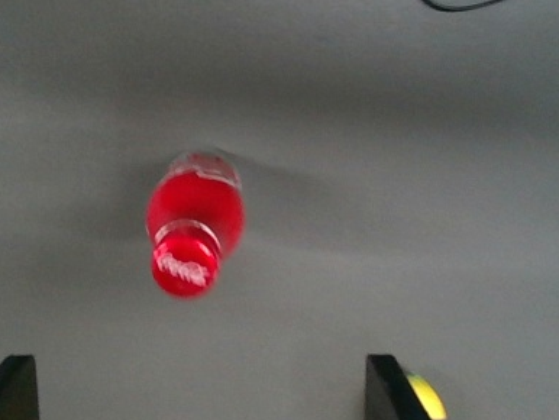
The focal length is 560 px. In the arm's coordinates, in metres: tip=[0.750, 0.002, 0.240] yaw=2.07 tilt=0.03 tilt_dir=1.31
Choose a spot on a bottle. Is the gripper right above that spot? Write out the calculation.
Bottle: at (196, 216)
Where the gripper would land: (203, 282)
Gap right in the picture ~ -0.003 m
Gap up in the picture ~ 0.020 m
Picture right, in the arm's axes = (cos(yaw), sin(yaw)) = (cos(2.07), sin(2.07)) = (-0.479, 0.878)
Picture up, in the arm's axes = (-sin(yaw), cos(yaw)) = (-0.878, -0.479)
Move = gap right * picture right + gap up * picture up = -0.003 * (-0.479, 0.878) + 0.020 * (-0.878, -0.479) = (-0.016, -0.012) m
Goal = tip + move = (0.750, 0.002) + (-0.016, -0.012) = (0.734, -0.010) m
Distance to move = sqrt((-0.016)**2 + (-0.012)**2) = 0.02000 m
Lined up (within 0.02 m)? 0.02000 >= 0.02, so no
